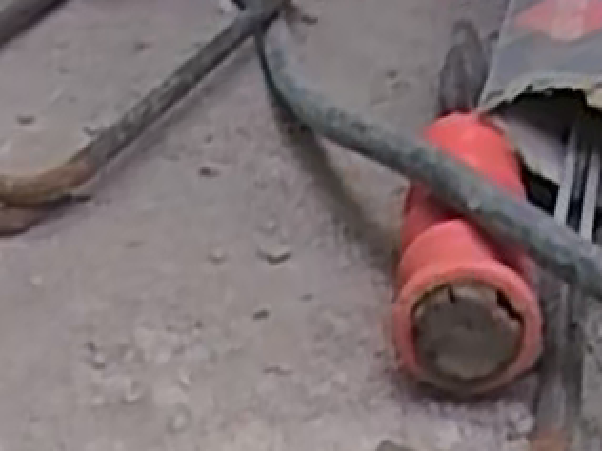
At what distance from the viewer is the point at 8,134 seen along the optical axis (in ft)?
1.415

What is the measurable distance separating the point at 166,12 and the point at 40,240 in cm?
16.9

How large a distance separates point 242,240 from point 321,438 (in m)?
0.086

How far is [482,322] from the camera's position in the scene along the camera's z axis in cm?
32.7

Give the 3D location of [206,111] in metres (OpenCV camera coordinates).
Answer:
(-0.030, -0.037, 0.459)

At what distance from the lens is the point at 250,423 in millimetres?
329

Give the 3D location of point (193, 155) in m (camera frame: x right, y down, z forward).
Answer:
(-0.033, -0.022, 0.438)

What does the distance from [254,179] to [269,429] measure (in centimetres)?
11.6

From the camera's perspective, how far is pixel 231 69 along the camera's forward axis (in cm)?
48.9

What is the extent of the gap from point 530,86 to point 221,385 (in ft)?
0.418

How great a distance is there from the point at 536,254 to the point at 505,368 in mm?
28

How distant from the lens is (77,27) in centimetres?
51.2

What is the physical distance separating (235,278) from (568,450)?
0.103 metres

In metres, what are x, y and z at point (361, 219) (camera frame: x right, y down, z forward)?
(0.017, -0.002, 0.412)

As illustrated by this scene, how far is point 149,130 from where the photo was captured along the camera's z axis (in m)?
0.438

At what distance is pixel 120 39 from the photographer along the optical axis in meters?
0.504

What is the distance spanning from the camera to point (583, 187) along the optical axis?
1.293ft

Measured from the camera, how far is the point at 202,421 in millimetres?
329
